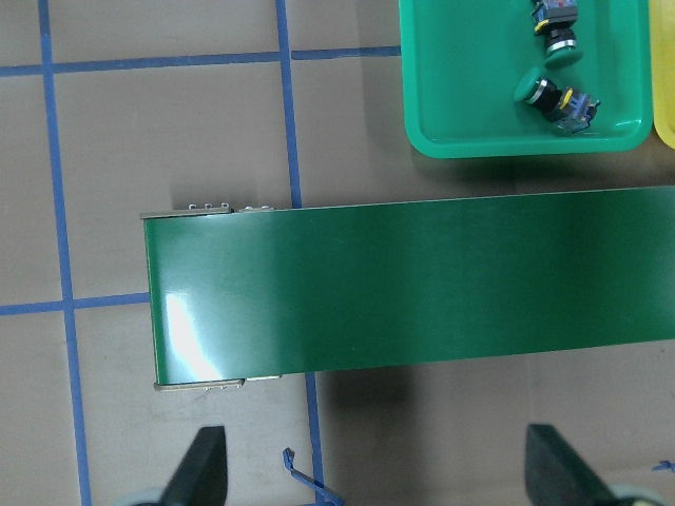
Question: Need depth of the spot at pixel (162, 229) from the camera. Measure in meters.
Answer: ~0.432 m.

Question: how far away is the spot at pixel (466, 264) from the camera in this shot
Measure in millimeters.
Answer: ~452 mm.

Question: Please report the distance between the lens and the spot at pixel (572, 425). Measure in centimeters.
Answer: ~54.1 cm.

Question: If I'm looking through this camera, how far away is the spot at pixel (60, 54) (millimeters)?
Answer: ~494 mm.

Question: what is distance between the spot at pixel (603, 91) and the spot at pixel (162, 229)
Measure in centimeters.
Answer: ~48.4 cm.

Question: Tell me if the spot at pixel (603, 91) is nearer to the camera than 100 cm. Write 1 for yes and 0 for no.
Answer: 1

